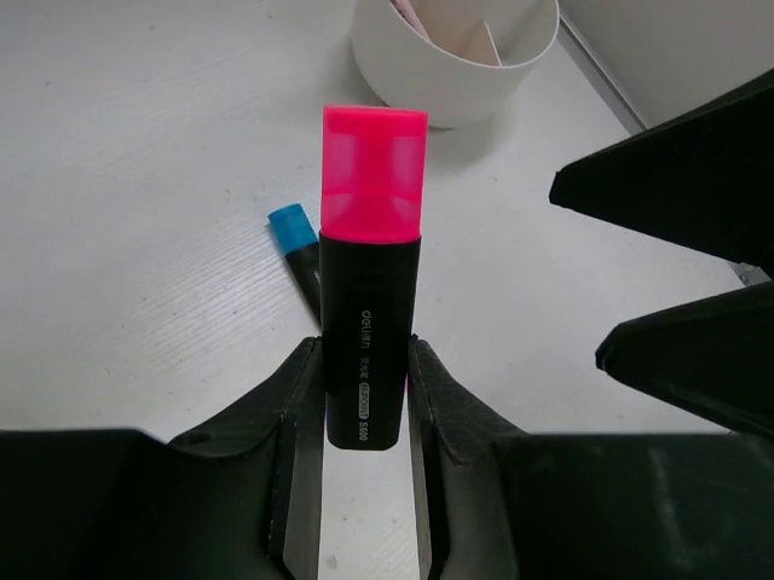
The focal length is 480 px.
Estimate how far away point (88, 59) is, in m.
0.34
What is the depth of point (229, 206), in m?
0.34
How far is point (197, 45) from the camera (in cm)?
36.5
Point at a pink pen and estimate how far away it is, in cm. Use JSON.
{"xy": [375, 145], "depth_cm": 11.3}
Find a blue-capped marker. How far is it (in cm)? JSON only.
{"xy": [296, 238], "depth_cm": 33.2}
